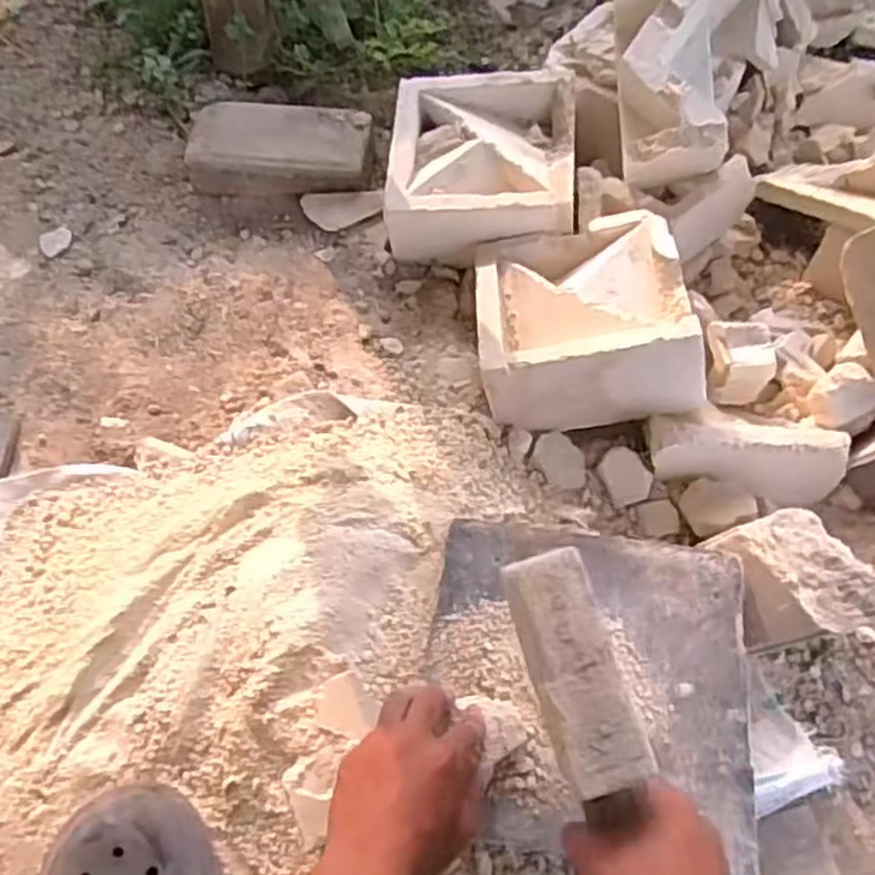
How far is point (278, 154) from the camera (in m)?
0.94
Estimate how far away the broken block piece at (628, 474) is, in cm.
76.5
